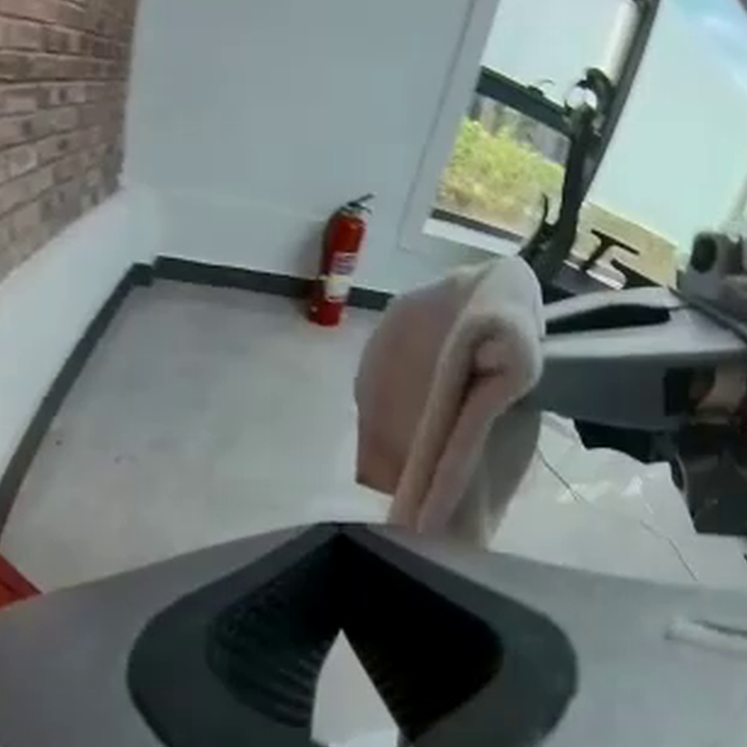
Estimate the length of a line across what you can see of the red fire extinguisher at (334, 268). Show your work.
Actual size ~ 46.6 cm
Endpoints: (319, 324), (353, 200)
Size in the image = sqrt((353 - 319)**2 + (324 - 200)**2) = 129 px
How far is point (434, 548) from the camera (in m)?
0.088
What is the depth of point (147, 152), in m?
1.102
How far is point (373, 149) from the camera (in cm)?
119.8
